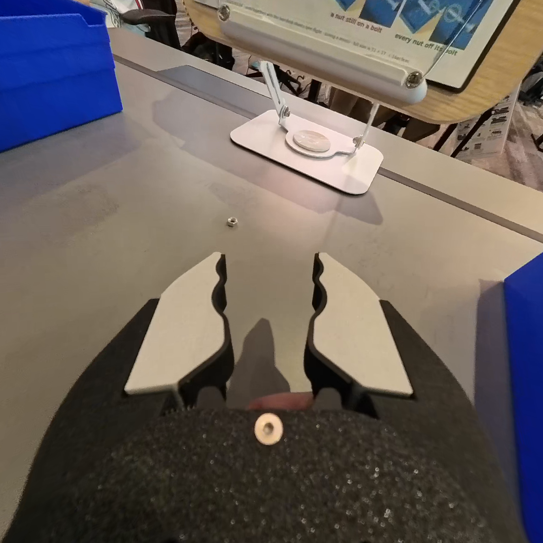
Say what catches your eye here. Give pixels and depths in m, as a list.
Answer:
- grey table [88,235]: 0.209 m
- instruction sheet [382,26]: 0.200 m
- blue bin [53,76]: 0.254 m
- single loose nut [232,221]: 0.249 m

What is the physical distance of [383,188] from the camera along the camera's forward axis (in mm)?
338

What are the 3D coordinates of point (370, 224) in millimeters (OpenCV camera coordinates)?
(123, -59, 284)

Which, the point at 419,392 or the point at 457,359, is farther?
the point at 457,359

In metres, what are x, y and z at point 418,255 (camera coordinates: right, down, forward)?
(0.171, -0.018, 0.264)

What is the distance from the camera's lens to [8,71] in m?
0.223

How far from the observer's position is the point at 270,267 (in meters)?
0.221

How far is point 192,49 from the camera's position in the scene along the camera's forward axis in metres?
2.101

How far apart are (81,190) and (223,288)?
9.61 inches

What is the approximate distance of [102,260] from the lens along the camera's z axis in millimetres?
197

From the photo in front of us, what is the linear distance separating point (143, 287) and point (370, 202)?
29.2cm

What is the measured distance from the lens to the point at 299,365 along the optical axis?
0.172 metres

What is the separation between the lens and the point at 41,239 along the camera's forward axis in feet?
0.651

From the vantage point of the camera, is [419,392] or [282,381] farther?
[282,381]

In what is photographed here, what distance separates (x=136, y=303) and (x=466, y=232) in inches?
15.62

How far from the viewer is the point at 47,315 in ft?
0.538

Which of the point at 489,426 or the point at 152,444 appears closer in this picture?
the point at 152,444

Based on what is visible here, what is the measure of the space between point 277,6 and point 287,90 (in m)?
2.882
